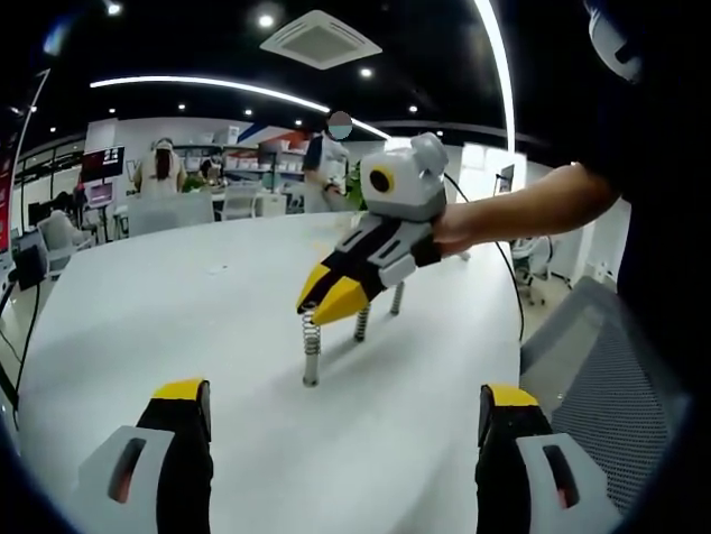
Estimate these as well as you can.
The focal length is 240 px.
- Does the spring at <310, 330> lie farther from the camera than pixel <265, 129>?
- Nope
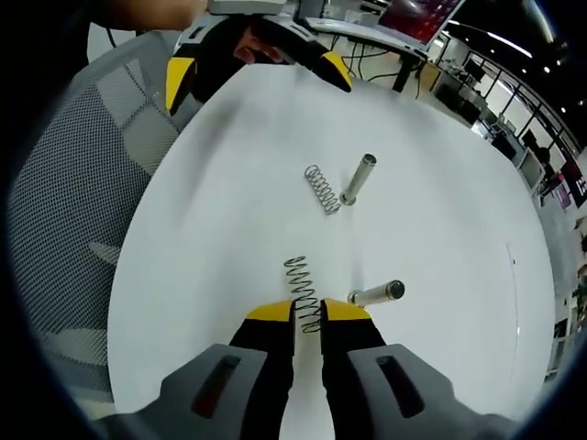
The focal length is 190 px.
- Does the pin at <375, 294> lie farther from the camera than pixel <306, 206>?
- Nope
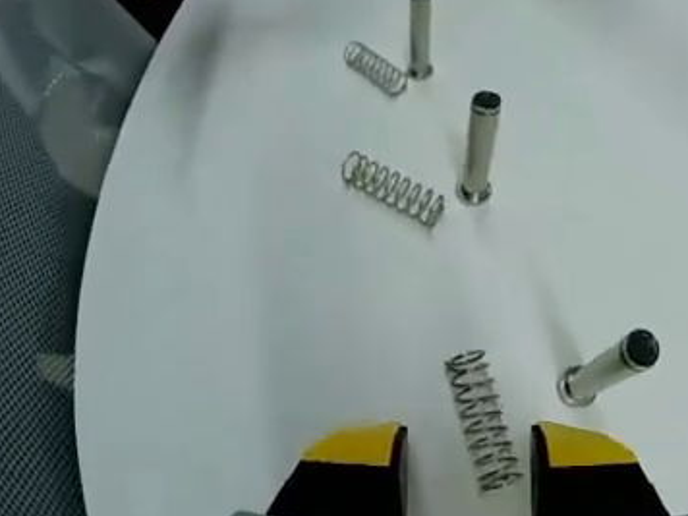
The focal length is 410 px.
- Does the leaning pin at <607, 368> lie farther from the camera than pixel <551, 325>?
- Nope
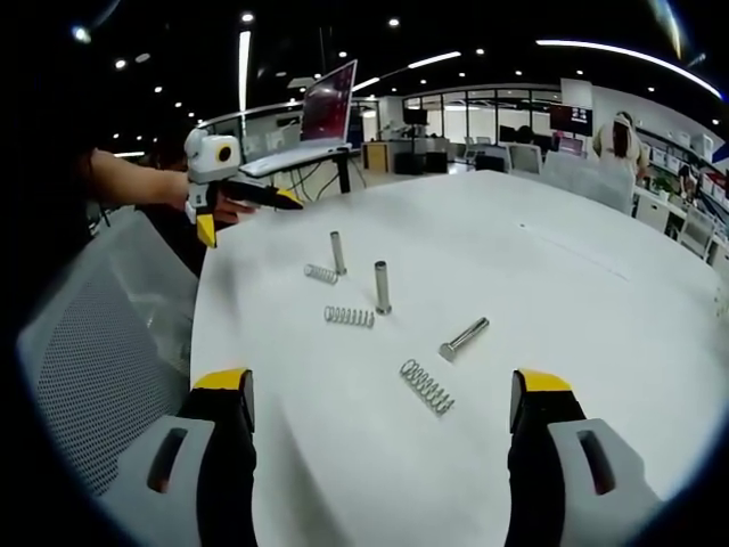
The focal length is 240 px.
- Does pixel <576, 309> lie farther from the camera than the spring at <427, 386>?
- Yep
